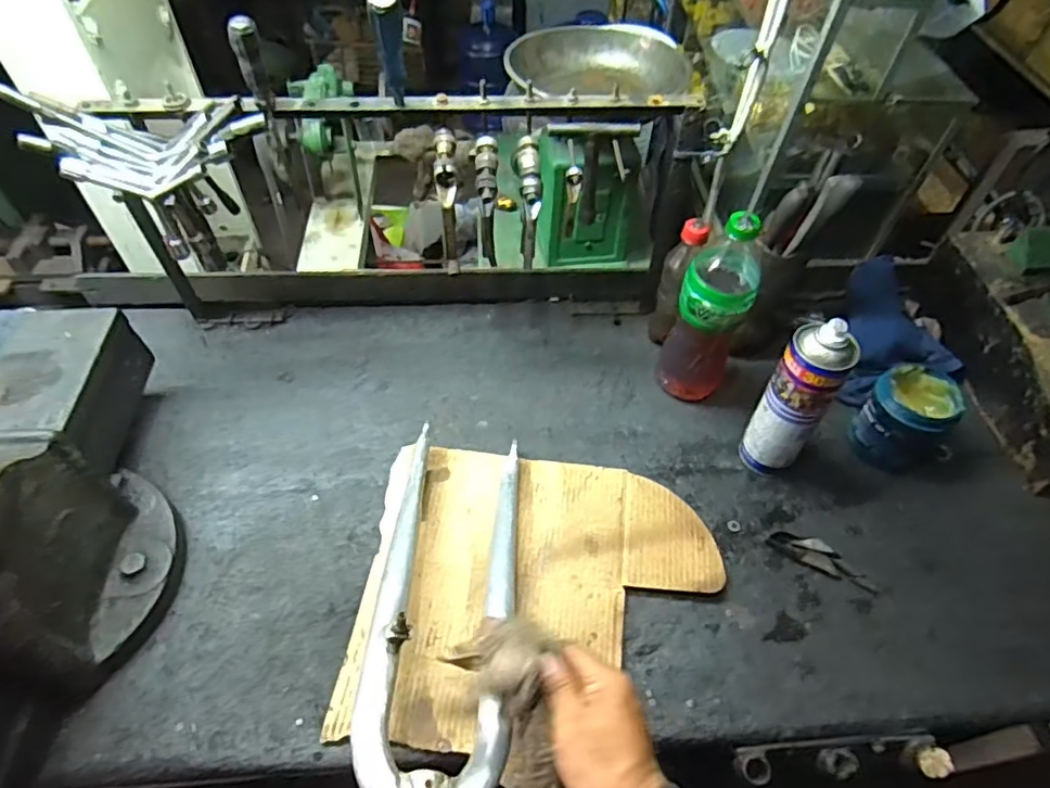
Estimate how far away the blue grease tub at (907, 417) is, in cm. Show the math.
Edges: (933, 371), (876, 467)
Real size ≈ 13.5 cm
Size in pixels = √((933 − 876)² + (467 − 371)²) = 112 px
Focal length ≈ 630 px
Depth = focal length × real size / size in pixels = 630 × 13.5 / 112 = 75.9 cm
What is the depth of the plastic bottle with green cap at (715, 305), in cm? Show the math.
Edges: (750, 212), (673, 397)
Real size ≈ 23.5 cm
Size in pixels = √((750 − 673)² + (397 − 212)²) = 200 px
Depth = focal length × real size / size in pixels = 630 × 23.5 / 200 = 74.0 cm
